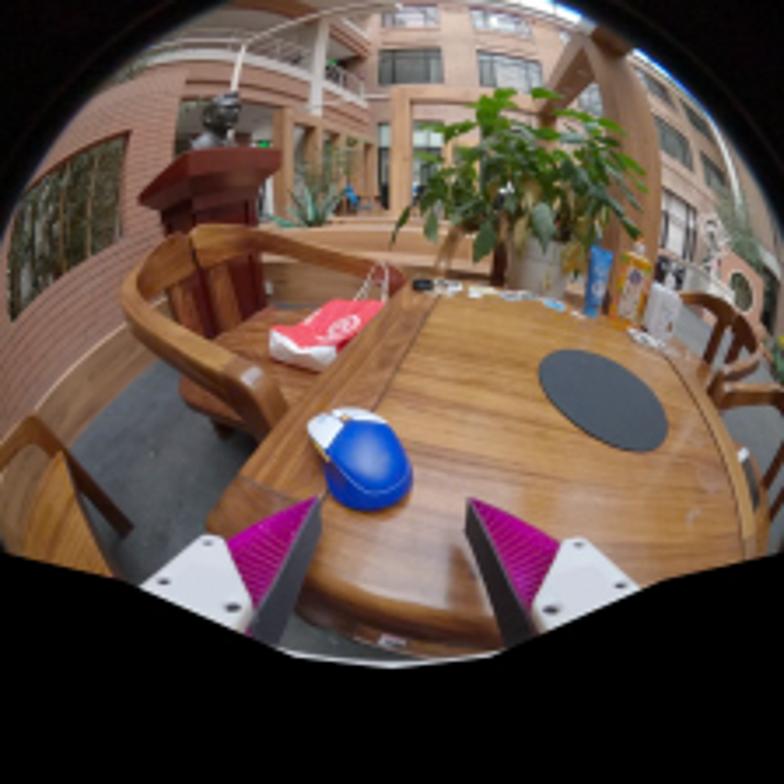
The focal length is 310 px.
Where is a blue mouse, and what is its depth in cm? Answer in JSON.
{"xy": [365, 460], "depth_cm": 21.7}
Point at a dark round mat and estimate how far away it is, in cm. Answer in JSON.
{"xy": [603, 400], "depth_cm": 32.1}
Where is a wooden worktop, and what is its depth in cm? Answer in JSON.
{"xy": [491, 439], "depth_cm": 27.8}
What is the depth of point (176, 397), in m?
1.196
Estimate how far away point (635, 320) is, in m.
0.514
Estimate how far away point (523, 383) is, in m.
0.351
